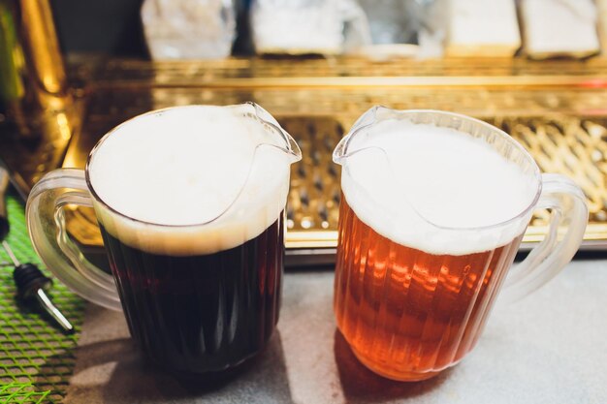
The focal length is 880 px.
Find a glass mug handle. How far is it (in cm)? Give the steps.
Location: (59, 239)
Opposite edges: (44, 176), (96, 303)
Size in the image = sqrt((96 - 44)**2 + (303 - 176)**2) = 137 px
Actual size ~ 10.2 cm
Depth = focal length * actual size / size in the image = 880 * 10.2 / 137 = 65.5 cm
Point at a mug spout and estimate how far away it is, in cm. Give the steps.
Location: (276, 133)
Opposite edges: (249, 102), (299, 160)
Size in the image = sqrt((299 - 249)**2 + (160 - 102)**2) = 77 px
Actual size ~ 5.5 cm
Depth = focal length * actual size / size in the image = 880 * 5.5 / 77 = 62.9 cm
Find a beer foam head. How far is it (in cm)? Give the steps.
Location: (191, 178)
Opposite edges: (94, 190), (288, 167)
Size in the image = sqrt((288 - 94)**2 + (190 - 167)**2) = 195 px
Actual size ~ 13.6 cm
Depth = focal length * actual size / size in the image = 880 * 13.6 / 195 = 61.4 cm
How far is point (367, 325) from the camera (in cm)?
66.1
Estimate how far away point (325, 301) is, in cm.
77.1
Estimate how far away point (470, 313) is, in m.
0.640
